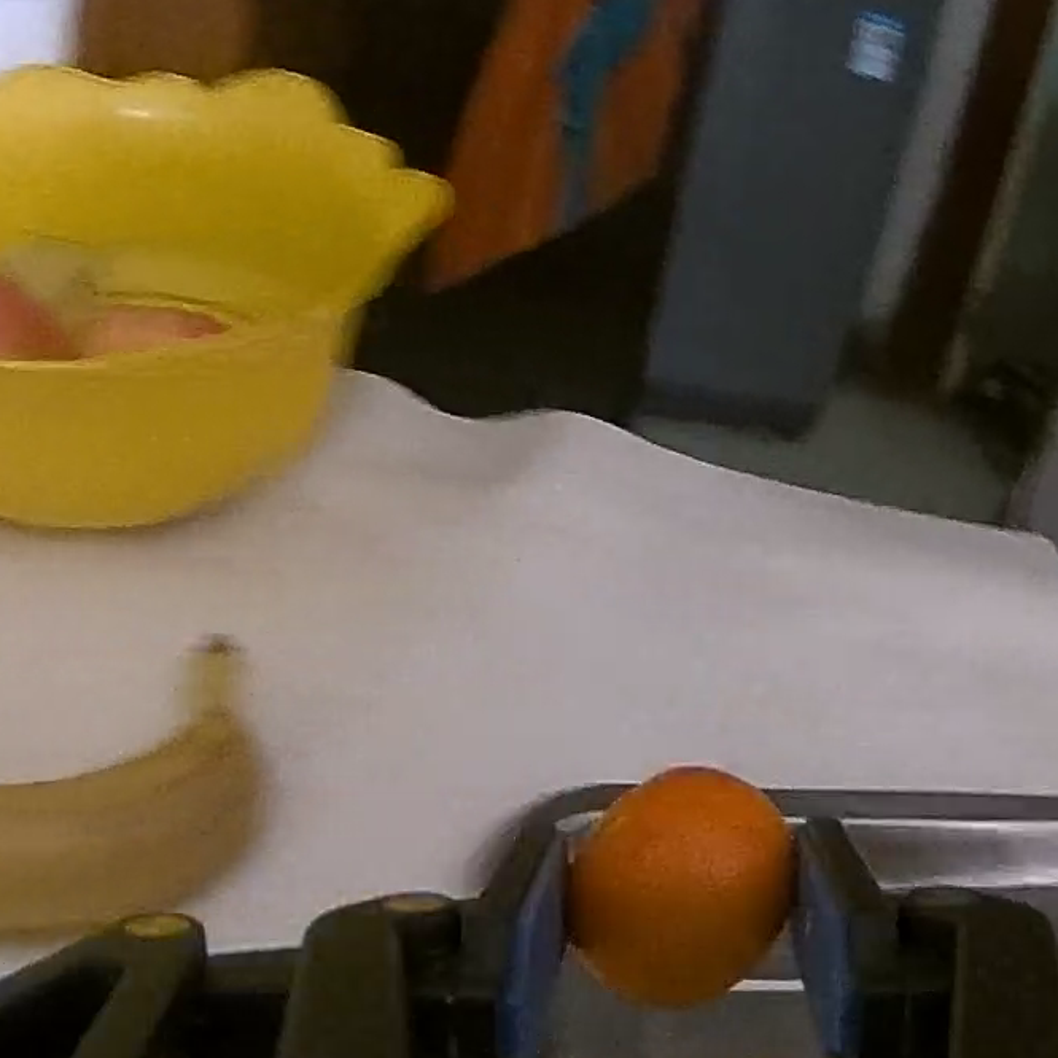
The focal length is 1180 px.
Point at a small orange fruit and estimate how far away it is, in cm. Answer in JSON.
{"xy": [680, 888], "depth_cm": 14.4}
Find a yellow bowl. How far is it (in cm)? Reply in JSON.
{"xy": [237, 198], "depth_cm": 42.2}
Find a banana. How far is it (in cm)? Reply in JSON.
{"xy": [131, 837], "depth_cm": 23.3}
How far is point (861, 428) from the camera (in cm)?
220.1
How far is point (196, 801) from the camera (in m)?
0.247
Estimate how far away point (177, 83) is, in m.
0.414
